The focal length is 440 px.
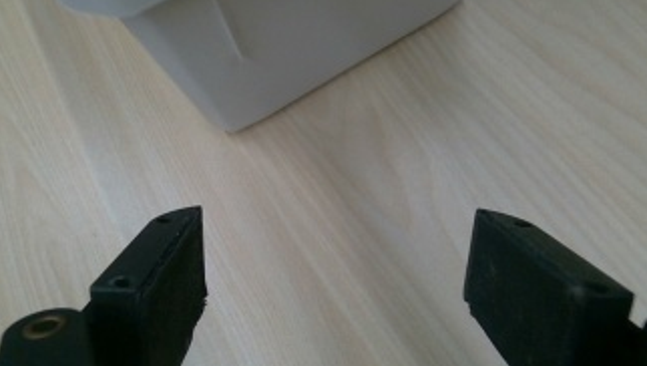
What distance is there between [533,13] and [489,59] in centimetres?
3.6

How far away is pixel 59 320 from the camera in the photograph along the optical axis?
0.062 m

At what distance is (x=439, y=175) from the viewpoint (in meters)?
0.223

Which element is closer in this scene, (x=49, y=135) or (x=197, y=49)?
(x=197, y=49)

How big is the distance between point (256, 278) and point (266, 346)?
0.108 ft

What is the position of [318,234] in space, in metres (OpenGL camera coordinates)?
(-0.003, -0.026, -0.219)

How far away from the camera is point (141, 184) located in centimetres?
23.4

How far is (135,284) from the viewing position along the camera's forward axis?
0.065 meters

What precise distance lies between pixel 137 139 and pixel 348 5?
0.138 m

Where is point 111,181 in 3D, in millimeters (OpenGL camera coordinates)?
(-118, 1, -236)

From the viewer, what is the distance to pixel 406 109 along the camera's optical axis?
0.770 feet

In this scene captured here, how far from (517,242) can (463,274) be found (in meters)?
0.132

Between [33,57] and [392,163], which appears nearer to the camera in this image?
[392,163]

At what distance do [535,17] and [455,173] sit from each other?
99 millimetres

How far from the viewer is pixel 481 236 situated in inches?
3.78

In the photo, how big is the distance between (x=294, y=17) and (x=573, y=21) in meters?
0.161

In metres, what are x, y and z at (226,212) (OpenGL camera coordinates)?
(-0.051, -0.015, -0.226)

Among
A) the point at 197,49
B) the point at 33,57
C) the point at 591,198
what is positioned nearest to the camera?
the point at 197,49

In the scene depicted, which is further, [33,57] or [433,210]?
[33,57]

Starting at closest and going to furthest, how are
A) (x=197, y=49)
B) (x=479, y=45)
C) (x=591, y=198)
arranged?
1. (x=197, y=49)
2. (x=591, y=198)
3. (x=479, y=45)

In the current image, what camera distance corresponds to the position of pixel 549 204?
0.708 feet

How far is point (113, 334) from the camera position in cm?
6.4

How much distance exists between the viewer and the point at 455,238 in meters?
0.214
